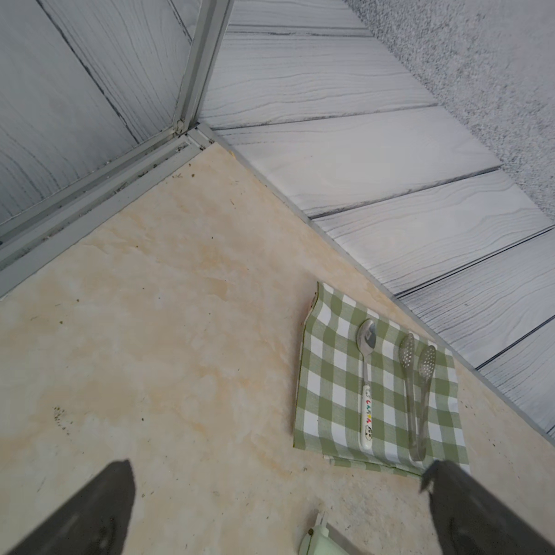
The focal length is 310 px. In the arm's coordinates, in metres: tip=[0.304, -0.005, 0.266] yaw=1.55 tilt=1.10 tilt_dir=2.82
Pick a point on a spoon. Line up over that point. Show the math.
Spoon: at (368, 328)
Going straight down, the gripper lands at: (134, 488)
Gap right in the picture: about 0.300 m
Gap up in the picture: about 0.207 m
Picture right, in the arm's axes = (cos(yaw), sin(yaw)) = (cos(1.55), sin(1.55)) = (0.021, 1.000)
Picture up, in the arm's axes = (-sin(yaw), cos(yaw)) = (-1.000, 0.021)
Move = gap right * picture right + gap up * picture up = 0.300 * (0.021, 1.000) + 0.207 * (-1.000, 0.021) = (-0.201, 0.304) m
New position = tip + move = (0.304, -0.005) + (-0.201, 0.304) = (0.103, 0.299) m
Length of the move = sqrt((-0.201)^2 + 0.304^2) = 0.364 m
Lined up before the move (within 0.02 m)? 0.364 >= 0.02, so no
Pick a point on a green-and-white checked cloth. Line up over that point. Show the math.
Green-and-white checked cloth: at (331, 366)
Going straight down, the gripper lands at: (134, 488)
Gap right in the picture: about 0.228 m
Gap up in the picture: about 0.140 m
Picture right, in the arm's axes = (cos(yaw), sin(yaw)) = (cos(1.55), sin(1.55)) = (0.021, 1.000)
Picture up, in the arm's axes = (-sin(yaw), cos(yaw)) = (-1.000, 0.021)
Move = gap right * picture right + gap up * picture up = 0.228 * (0.021, 1.000) + 0.140 * (-1.000, 0.021) = (-0.135, 0.231) m
New position = tip + move = (0.304, -0.005) + (-0.135, 0.231) = (0.169, 0.226) m
Length of the move = sqrt((-0.135)^2 + 0.231^2) = 0.268 m
Lined up before the move (within 0.02 m)? 0.268 >= 0.02, so no
